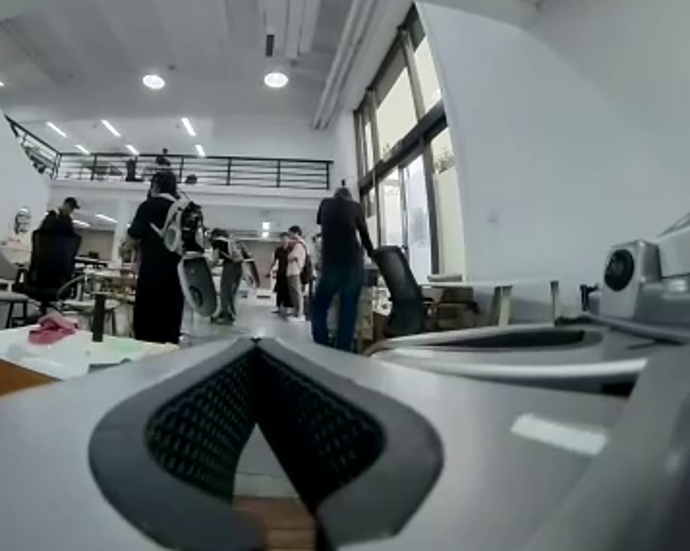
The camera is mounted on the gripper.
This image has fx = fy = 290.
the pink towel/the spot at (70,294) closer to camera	the pink towel
